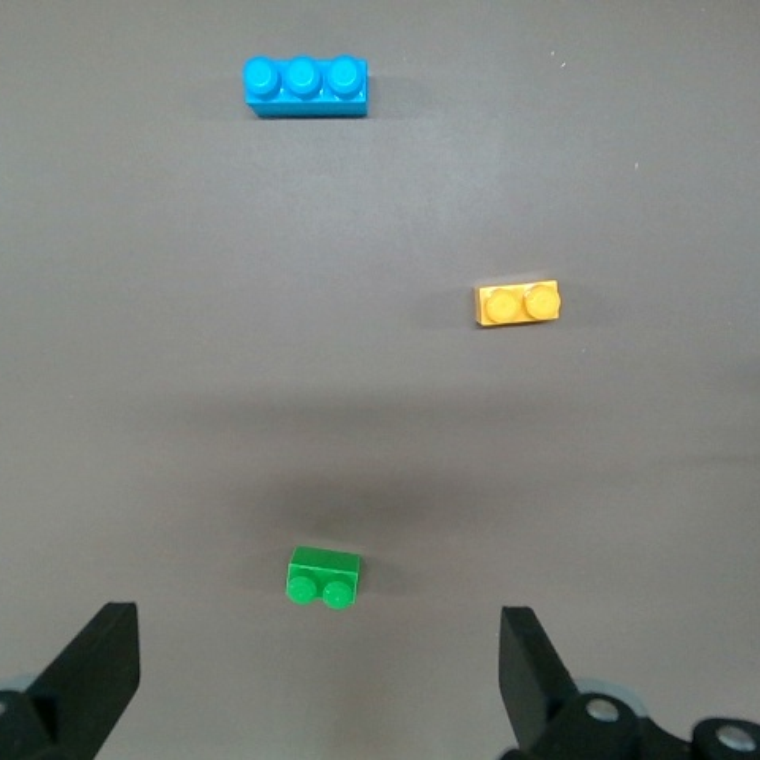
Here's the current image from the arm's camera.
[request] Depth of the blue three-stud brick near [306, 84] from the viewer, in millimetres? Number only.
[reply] 454
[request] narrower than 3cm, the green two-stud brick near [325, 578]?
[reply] No.
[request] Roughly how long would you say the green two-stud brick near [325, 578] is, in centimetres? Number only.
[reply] 6.5
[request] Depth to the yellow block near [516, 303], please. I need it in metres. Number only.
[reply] 0.484
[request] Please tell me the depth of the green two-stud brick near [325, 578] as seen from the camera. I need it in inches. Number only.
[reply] 21.7
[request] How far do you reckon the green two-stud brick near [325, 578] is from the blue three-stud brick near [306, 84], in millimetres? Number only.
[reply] 409
